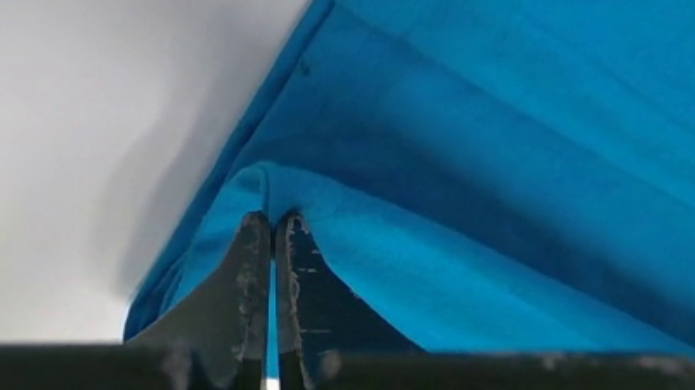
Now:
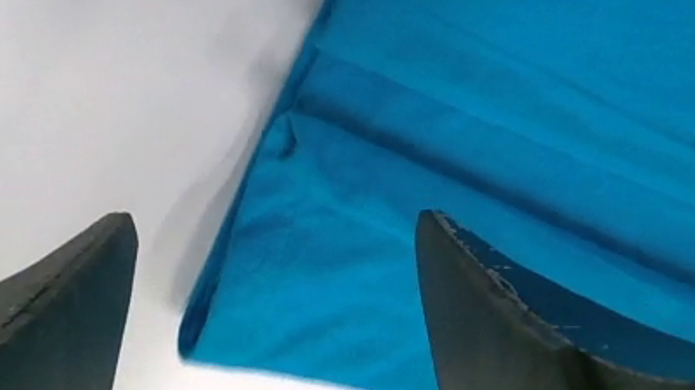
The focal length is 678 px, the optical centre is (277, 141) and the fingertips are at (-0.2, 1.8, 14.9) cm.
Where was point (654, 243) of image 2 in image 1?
[656, 264]
